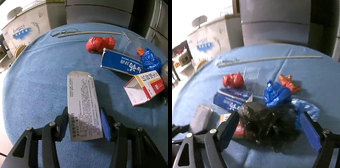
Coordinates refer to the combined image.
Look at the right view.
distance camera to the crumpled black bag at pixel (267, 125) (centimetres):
13.3
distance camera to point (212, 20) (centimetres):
83.4
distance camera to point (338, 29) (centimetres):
40.0
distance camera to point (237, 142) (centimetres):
17.1
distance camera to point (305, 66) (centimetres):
35.5
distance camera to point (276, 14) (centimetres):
53.6
